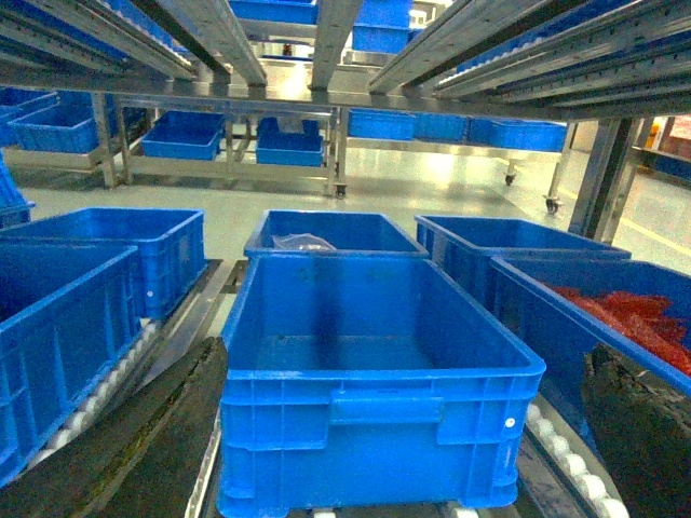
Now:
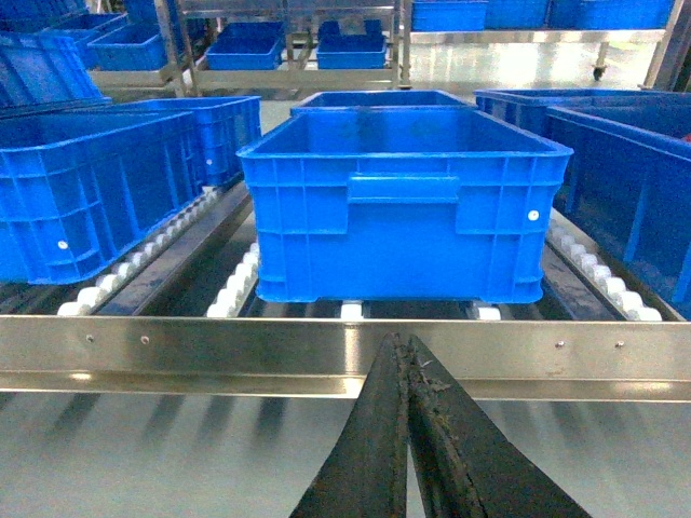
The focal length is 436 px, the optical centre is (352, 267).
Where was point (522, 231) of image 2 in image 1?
[500, 439]
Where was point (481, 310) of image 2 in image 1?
[458, 512]
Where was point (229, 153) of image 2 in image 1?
[172, 282]
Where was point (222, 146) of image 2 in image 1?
[165, 275]
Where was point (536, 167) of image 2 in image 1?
[514, 384]
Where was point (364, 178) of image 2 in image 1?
[347, 400]
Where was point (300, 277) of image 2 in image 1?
[269, 490]
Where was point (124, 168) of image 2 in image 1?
[59, 336]
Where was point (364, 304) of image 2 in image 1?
[336, 512]
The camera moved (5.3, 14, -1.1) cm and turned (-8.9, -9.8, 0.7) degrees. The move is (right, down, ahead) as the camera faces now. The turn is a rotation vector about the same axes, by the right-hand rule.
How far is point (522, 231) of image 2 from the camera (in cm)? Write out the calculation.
Same point in image 1: (500, 439)
Lens distortion: small
Without the rotation = (500, 439) rotated by (8.9, 9.8, -0.7) degrees = (581, 372)
Disparity in y = 372 - 231 = 141 px
Pixels from centre = 372 - 267 = 105 px
Depth = (focal length * move down - pixels from centre * move ahead) / disparity = (436 * 14 - 105 * (-1.1)) / 141 = (6104 - (-115.5)) / 141 = 6219.5 / 141 = 44.1 cm
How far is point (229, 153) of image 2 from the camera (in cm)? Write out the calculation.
Same point in image 1: (172, 282)
Lens distortion: small
Without the rotation = (172, 282) rotated by (8.9, 9.8, -0.7) degrees = (253, 217)
Disparity in y = 217 - 153 = 64 px
Pixels from centre = 217 - 267 = -50 px
Depth = (focal length * move down - pixels from centre * move ahead) / disparity = (436 * 14 - (-50) * (-1.1)) / 64 = (6104 - 55) / 64 = 6049 / 64 = 94.5 cm
